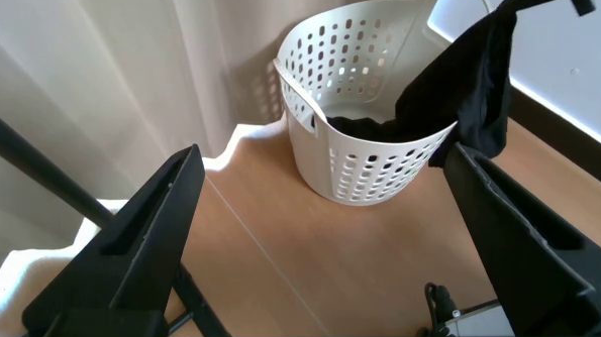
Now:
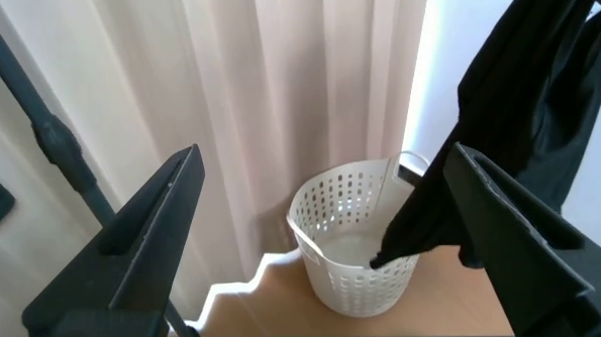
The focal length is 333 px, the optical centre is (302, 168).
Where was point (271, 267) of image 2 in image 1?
[245, 142]
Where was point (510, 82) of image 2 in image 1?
out of view
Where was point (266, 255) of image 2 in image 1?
[239, 126]
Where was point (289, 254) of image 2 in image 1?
[270, 126]
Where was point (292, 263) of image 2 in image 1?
[273, 138]
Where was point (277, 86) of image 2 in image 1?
out of view
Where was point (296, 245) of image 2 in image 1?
[278, 115]
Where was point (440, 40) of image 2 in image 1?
out of view
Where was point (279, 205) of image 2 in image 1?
[259, 54]
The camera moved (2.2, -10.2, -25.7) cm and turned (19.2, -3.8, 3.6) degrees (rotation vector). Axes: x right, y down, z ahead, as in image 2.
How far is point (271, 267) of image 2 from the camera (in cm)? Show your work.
In image 1: (245, 142)
Lens distortion: small
Corrected for the turn = (245, 142) rotated by (-19.2, 3.8, -3.6) degrees = (268, 258)
Parallax in y = 258 - 267 = -9 px, too small to triangulate
Depth by eye ≈ 113.8 cm
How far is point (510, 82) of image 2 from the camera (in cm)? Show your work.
In image 1: out of view, so can't triangulate
Depth by eye ≈ 42.2 cm
